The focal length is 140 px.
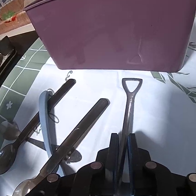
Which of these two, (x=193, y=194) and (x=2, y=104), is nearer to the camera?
(x=193, y=194)

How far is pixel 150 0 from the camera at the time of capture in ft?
0.294

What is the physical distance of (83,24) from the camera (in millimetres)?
131

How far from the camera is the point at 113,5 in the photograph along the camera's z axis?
4.10 inches

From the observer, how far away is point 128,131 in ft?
0.427

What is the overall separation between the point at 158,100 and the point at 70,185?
116mm

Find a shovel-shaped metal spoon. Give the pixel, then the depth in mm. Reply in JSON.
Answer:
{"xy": [129, 103], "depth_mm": 146}

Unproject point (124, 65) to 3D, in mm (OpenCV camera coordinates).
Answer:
(32, -40, 164)

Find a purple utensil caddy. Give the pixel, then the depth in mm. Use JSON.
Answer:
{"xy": [114, 26], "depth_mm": 123}

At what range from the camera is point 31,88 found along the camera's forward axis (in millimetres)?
207

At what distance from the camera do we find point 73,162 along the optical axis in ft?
0.424

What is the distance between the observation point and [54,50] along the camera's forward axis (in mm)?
175

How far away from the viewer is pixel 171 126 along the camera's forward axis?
120 mm

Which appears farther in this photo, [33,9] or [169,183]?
[33,9]

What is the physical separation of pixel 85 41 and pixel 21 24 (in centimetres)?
46.6

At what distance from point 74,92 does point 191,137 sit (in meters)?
0.141

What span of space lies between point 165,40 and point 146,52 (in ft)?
0.087

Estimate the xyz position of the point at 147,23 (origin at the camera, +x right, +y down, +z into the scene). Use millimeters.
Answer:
(42, -68, 110)

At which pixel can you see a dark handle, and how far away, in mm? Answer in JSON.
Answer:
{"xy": [75, 136], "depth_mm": 141}
